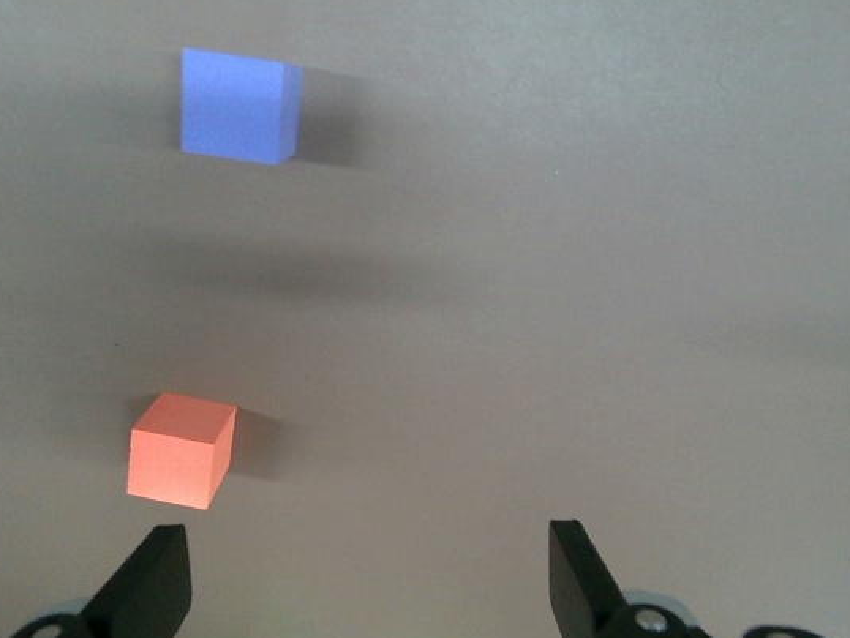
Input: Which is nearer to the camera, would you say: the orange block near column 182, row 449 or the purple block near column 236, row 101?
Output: purple block
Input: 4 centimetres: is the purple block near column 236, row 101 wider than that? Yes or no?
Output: Yes
